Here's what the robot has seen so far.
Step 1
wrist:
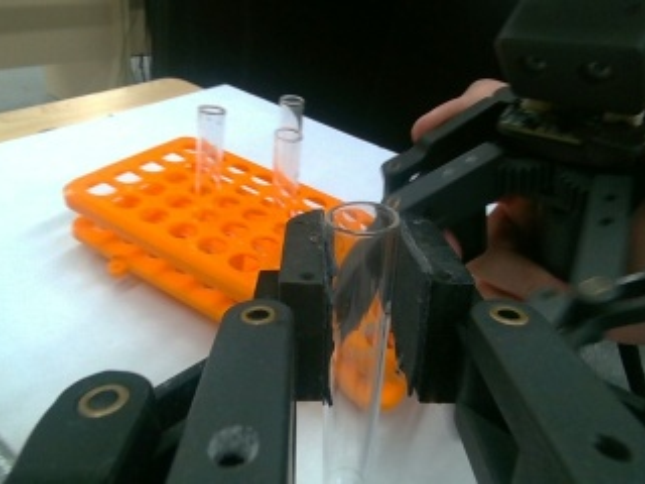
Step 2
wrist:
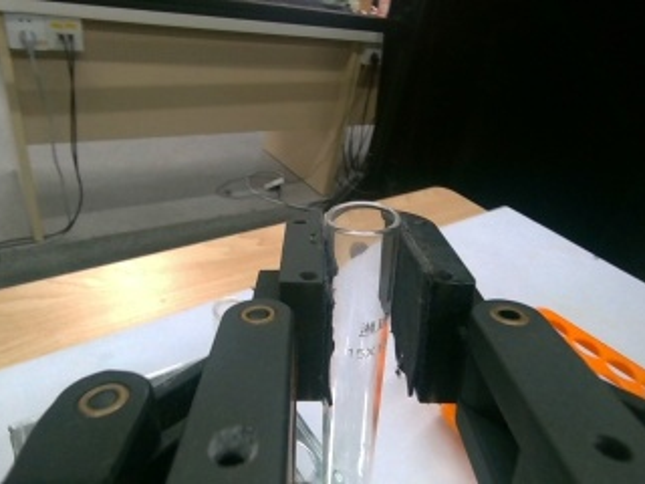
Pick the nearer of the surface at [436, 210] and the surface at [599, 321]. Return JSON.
{"answer": "surface at [599, 321]"}
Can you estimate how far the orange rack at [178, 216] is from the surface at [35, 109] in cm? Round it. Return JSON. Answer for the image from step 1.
{"answer_cm": 35}
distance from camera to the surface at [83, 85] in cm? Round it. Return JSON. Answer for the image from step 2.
{"answer_cm": 124}
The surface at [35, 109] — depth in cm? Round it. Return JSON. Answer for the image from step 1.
{"answer_cm": 49}
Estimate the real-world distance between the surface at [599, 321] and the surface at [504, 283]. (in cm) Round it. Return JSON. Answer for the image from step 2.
{"answer_cm": 9}
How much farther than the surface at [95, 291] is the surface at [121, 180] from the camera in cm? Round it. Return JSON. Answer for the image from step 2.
{"answer_cm": 150}
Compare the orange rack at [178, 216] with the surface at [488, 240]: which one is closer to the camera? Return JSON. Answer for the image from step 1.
{"answer": "surface at [488, 240]"}
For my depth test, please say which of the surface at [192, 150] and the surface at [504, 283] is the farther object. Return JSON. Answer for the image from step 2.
{"answer": "surface at [192, 150]"}
